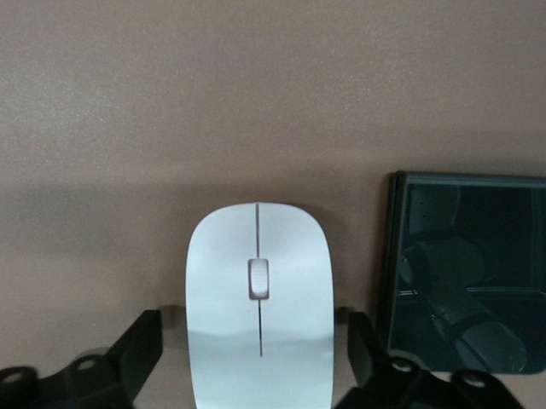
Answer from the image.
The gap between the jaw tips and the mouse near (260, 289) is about 5cm.
